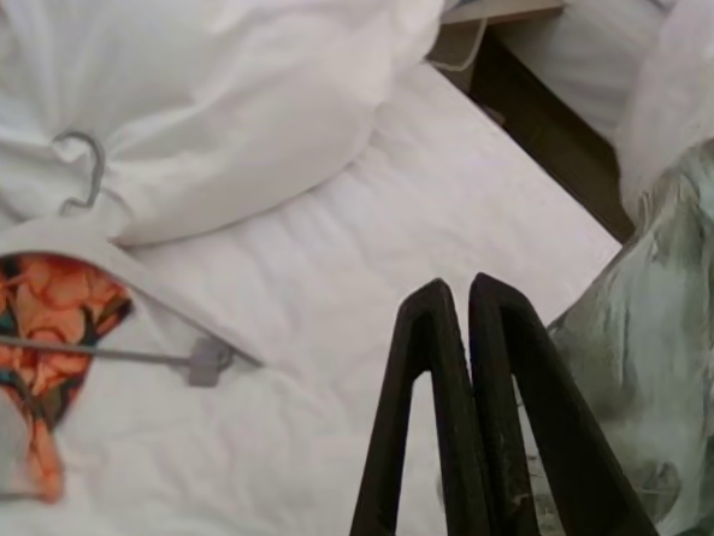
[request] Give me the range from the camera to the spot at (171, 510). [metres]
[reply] 0.685
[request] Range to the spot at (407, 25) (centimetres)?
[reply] 106.9
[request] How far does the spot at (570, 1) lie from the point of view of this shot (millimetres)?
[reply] 1675
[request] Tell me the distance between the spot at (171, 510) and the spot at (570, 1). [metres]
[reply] 1.398
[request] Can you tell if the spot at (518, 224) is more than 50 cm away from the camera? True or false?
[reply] True
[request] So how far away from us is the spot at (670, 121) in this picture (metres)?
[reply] 1.356
